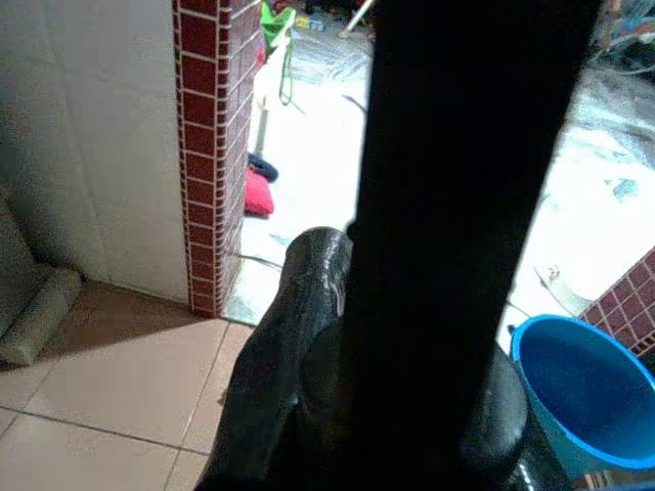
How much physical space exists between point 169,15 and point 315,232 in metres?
0.541

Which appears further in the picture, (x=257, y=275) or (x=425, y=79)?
(x=257, y=275)

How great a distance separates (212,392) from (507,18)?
0.868 meters

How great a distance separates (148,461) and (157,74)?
2.065ft

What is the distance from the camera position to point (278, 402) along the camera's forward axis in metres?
0.066

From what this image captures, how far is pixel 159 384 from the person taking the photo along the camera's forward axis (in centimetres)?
80.2

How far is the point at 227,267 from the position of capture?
2.853 ft

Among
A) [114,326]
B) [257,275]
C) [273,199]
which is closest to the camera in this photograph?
[114,326]

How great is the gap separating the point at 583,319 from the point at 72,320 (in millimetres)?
1150

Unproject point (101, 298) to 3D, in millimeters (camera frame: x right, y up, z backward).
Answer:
(-491, -121, -896)

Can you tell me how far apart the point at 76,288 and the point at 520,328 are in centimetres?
87.9

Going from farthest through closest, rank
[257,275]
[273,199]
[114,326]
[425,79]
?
[273,199] → [257,275] → [114,326] → [425,79]

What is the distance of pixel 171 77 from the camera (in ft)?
1.875

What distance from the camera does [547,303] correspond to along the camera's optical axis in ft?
3.796

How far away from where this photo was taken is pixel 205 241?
772mm

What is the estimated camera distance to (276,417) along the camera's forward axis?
6.5 cm

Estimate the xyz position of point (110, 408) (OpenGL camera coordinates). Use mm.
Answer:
(-400, -303, -757)

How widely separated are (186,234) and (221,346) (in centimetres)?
25.9

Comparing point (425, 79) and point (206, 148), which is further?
point (206, 148)

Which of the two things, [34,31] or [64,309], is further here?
[64,309]

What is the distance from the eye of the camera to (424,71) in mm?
46

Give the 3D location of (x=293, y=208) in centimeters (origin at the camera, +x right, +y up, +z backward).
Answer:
(-10.9, 10.0, -123.0)

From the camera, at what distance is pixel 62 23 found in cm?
55.4
